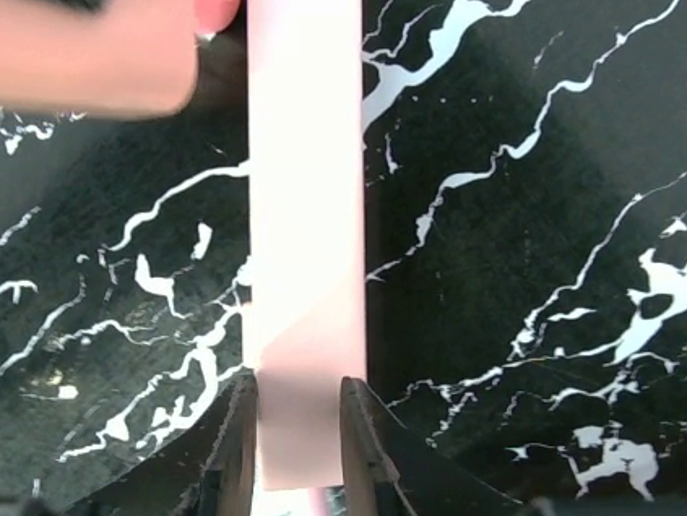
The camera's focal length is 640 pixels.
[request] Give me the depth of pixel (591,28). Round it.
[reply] roughly 19 cm
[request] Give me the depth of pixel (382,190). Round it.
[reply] roughly 19 cm
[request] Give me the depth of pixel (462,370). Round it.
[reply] roughly 19 cm
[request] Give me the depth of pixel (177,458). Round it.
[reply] roughly 9 cm
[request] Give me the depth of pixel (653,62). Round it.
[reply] roughly 19 cm
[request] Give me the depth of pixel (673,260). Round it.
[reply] roughly 18 cm
